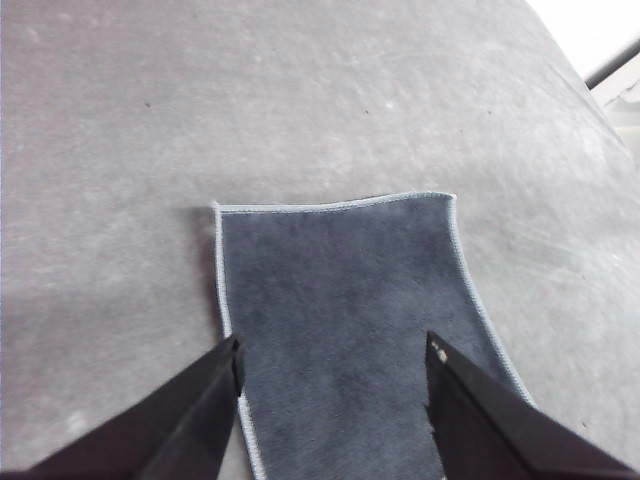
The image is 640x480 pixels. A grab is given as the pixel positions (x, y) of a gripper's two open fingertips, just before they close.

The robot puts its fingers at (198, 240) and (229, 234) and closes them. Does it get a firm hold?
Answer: Yes

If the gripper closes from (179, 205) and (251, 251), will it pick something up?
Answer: Yes

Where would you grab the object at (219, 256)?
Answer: [[201, 265], [235, 263]]

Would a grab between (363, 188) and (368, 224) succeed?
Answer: Yes

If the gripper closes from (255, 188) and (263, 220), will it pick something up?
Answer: No

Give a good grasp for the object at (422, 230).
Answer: [[378, 182], [386, 229]]

